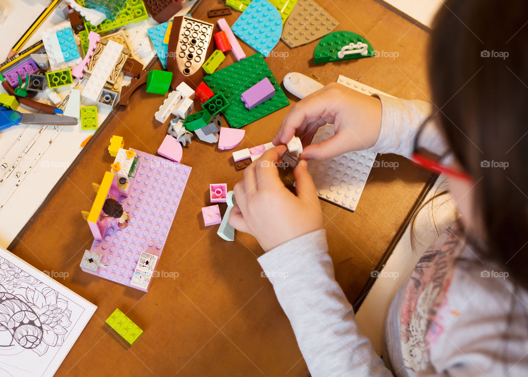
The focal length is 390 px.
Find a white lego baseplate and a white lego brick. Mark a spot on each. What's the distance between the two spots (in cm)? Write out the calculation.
White lego baseplate: at (342, 167), depth ≈ 38.2 cm
White lego brick: at (102, 71), depth ≈ 40.2 cm
Offset across the image ≈ 26.1 cm
Depth offset = 40.2 − 38.2 = 2.0 cm
Distance = √(offset across the image² + depth offset²) = √(26.1² + 2.0²) = 26.2 cm
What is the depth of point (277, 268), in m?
0.31
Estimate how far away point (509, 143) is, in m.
0.20
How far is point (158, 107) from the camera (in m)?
0.40
